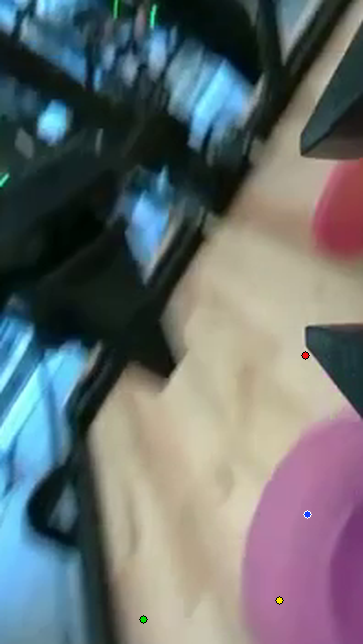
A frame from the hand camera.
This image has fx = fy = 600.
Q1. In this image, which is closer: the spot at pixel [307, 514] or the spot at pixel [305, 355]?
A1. spot at pixel [307, 514]

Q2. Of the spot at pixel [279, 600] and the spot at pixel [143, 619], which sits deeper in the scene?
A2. spot at pixel [143, 619]

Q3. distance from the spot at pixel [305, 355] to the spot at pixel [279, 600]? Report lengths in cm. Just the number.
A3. 18.6

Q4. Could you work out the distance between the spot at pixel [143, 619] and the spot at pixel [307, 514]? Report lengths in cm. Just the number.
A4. 20.3

